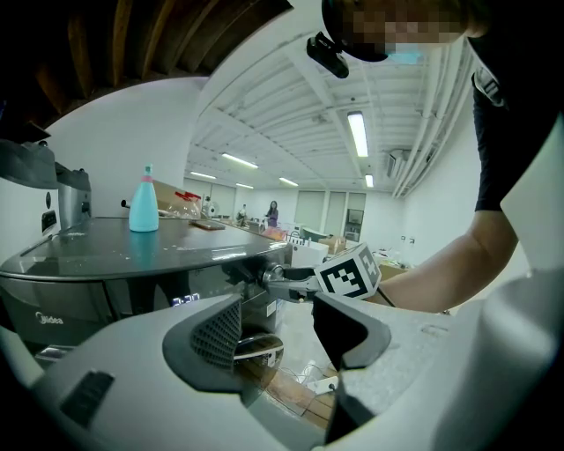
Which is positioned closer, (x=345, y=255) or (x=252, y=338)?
(x=345, y=255)

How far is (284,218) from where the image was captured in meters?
5.42

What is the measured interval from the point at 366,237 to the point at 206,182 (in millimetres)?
7019

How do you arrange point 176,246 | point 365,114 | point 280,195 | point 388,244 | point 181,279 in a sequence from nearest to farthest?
point 181,279, point 176,246, point 365,114, point 388,244, point 280,195

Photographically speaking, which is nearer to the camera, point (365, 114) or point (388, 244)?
point (365, 114)

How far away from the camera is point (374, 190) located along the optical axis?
4269 mm

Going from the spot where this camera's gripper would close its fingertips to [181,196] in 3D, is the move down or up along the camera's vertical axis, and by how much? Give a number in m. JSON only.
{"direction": "up", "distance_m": 0.254}

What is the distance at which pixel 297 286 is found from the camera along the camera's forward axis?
0.702 feet

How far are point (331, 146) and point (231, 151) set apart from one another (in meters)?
3.01

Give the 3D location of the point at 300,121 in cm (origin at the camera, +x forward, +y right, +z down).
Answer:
(210.0, 35.1, -197.3)

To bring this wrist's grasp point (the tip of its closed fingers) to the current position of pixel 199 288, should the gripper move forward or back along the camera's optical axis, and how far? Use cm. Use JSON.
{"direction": "forward", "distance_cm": 5.5}

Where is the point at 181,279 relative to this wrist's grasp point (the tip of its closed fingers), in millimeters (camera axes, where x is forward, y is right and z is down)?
(35, -141, 18)

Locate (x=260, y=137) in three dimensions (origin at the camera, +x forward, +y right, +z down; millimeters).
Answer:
(2786, -519, -2117)

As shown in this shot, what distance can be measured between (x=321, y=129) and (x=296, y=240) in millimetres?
2551

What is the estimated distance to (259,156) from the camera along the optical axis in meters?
3.98

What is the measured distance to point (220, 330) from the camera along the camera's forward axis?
0.07 meters

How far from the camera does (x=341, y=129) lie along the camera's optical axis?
1.76m

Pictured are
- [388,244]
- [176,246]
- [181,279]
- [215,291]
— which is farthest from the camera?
[388,244]

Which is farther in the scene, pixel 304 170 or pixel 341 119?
pixel 304 170

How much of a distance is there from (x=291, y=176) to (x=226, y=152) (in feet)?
8.76

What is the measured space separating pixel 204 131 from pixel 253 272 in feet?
12.65

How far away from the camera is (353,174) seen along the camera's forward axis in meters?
4.15

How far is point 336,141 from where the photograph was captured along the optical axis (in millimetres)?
2489

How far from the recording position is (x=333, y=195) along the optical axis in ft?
15.99

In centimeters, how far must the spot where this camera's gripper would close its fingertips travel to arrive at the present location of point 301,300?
12.8

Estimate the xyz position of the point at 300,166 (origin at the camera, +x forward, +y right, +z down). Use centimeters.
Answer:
(433.0, 64.7, -207.2)

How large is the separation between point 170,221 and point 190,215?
1.322ft
